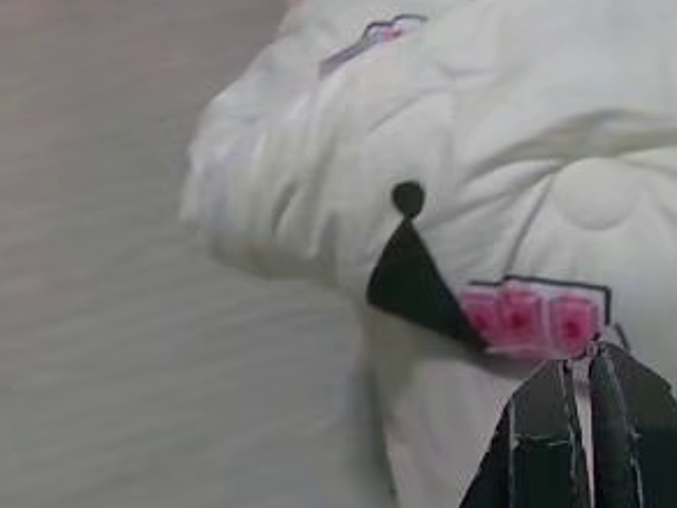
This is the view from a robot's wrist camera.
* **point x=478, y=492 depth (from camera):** 8.6 centimetres
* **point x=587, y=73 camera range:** 41.7 centimetres
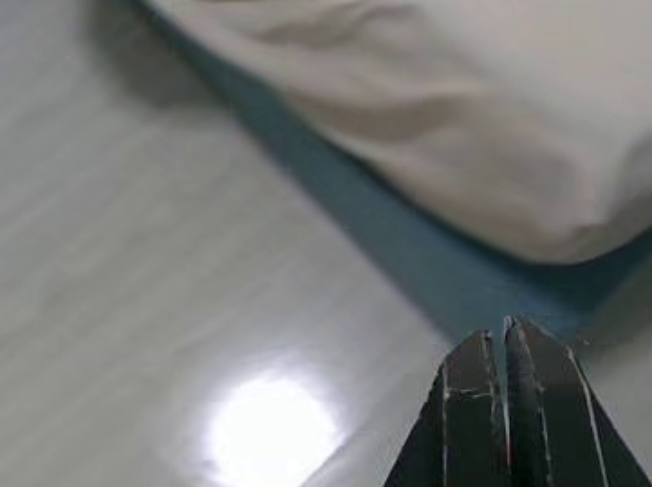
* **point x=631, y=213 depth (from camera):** 42.2 centimetres
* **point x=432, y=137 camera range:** 43.3 centimetres
